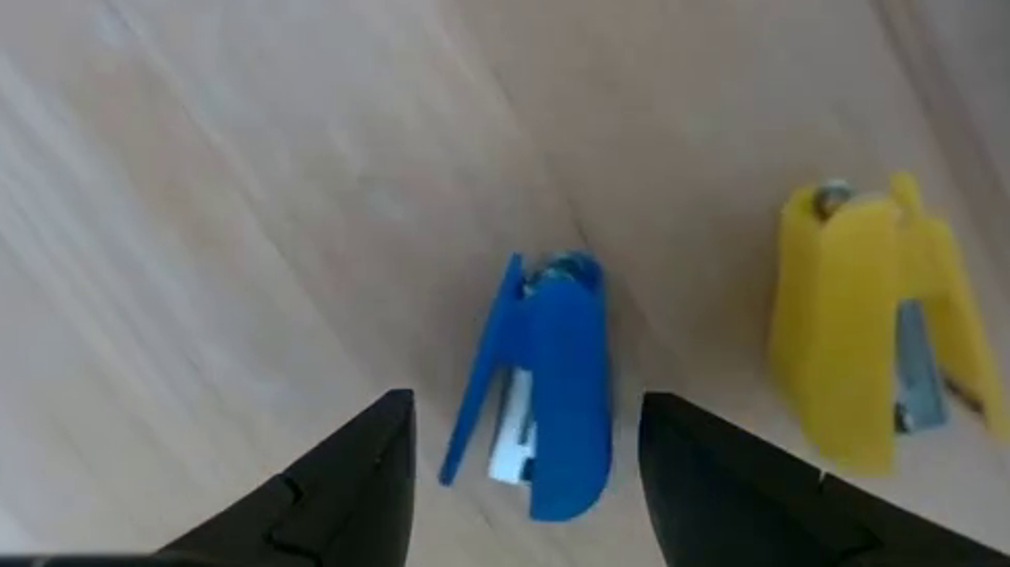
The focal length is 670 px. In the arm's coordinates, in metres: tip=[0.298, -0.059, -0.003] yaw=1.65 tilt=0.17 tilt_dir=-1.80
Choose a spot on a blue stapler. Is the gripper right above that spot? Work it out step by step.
Blue stapler: at (545, 330)
Going straight down, the gripper lands at: (522, 411)
Offset right in the picture: about 0.003 m
Offset up in the picture: about 0.017 m
Picture right, in the arm's axes = (cos(yaw), sin(yaw)) = (cos(1.65), sin(1.65)) = (-0.079, 0.997)
Picture up, in the arm's axes = (-sin(yaw), cos(yaw)) = (-0.997, -0.079)
Move = offset right * picture right + offset up * picture up = 0.003 * (-0.079, 0.997) + 0.017 * (-0.997, -0.079) = (-0.017, 0.002) m
New position = tip + move = (0.298, -0.059) + (-0.017, 0.002) = (0.281, -0.057) m
Distance to move = sqrt((-0.017)^2 + 0.002^2) = 0.017 m
Lined up (within 0.02 m)? 0.017 < 0.02, so yes
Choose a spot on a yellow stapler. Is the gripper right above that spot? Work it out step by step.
Yellow stapler: at (880, 342)
Going straight down, the gripper lands at: (522, 411)
Offset right in the picture: about 0.047 m
Offset up in the picture: about 0.018 m
Picture right, in the arm's axes = (cos(yaw), sin(yaw)) = (cos(1.65), sin(1.65)) = (-0.079, 0.997)
Picture up, in the arm's axes = (-sin(yaw), cos(yaw)) = (-0.997, -0.079)
Move = offset right * picture right + offset up * picture up = 0.047 * (-0.079, 0.997) + 0.018 * (-0.997, -0.079) = (-0.022, 0.045) m
New position = tip + move = (0.298, -0.059) + (-0.022, 0.045) = (0.276, -0.014) m
Distance to move = sqrt((-0.022)^2 + 0.045^2) = 0.050 m
Lined up (within 0.02 m)? 0.050 >= 0.02, so no
